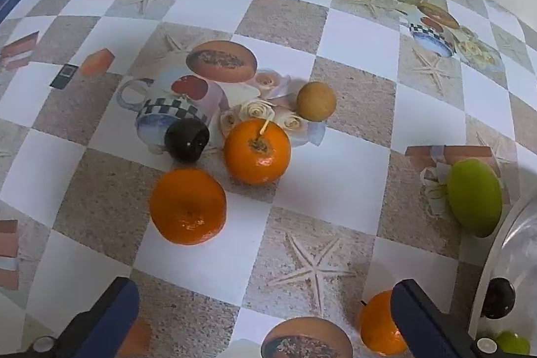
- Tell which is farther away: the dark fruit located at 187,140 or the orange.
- Between the orange and the dark fruit located at 187,140, the one that lies farther from the camera is the dark fruit.
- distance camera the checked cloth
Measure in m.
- Looking through the camera, the checked cloth is about 0.196m away.
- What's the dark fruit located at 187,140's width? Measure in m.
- Measured across, the dark fruit located at 187,140 comes to 0.025m.
